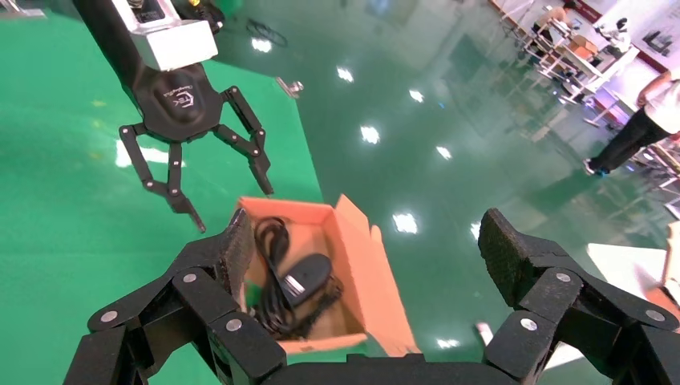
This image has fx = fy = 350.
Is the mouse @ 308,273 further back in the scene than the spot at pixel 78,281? Yes
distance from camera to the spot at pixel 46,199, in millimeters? 479
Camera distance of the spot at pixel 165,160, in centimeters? 61.1
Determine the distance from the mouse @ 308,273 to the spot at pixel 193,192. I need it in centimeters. 23.9
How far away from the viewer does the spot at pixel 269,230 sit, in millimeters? 605
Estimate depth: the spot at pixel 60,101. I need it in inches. 22.9
